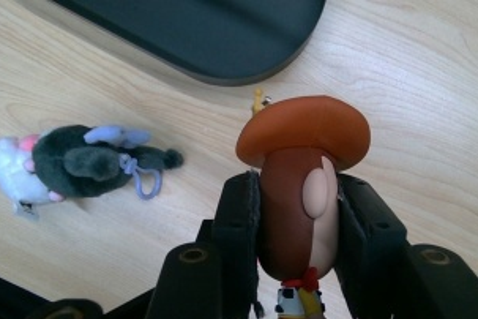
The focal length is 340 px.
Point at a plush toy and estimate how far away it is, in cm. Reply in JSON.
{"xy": [79, 161], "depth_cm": 20.7}
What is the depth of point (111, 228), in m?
0.295
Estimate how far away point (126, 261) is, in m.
0.298
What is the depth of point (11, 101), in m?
0.287
